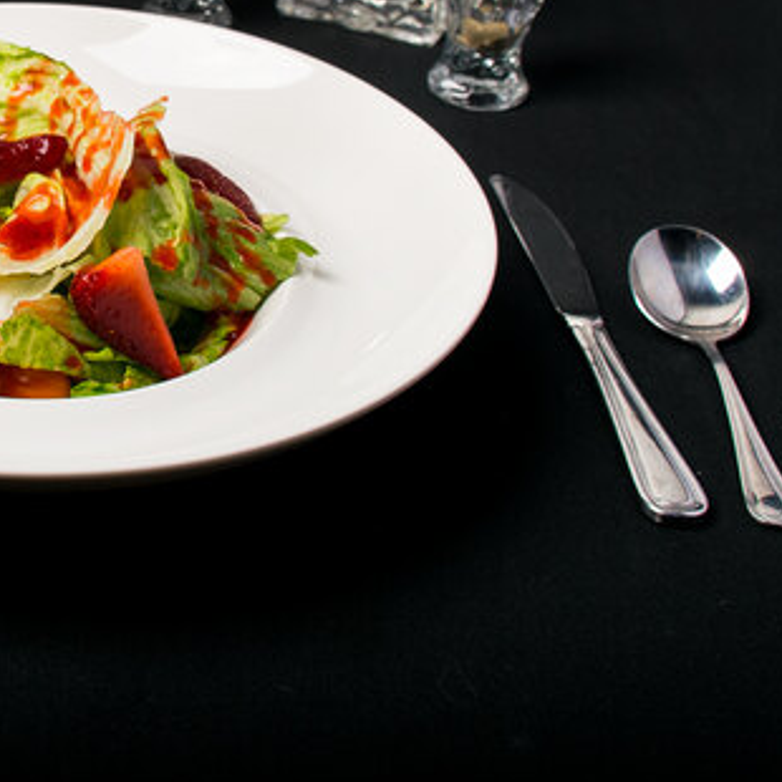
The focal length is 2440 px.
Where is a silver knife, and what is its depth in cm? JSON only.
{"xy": [601, 356], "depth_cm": 75.5}
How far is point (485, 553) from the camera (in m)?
0.687
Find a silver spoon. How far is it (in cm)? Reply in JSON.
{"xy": [707, 319], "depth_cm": 77.9}
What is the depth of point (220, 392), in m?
0.707
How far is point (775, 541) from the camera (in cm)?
69.1
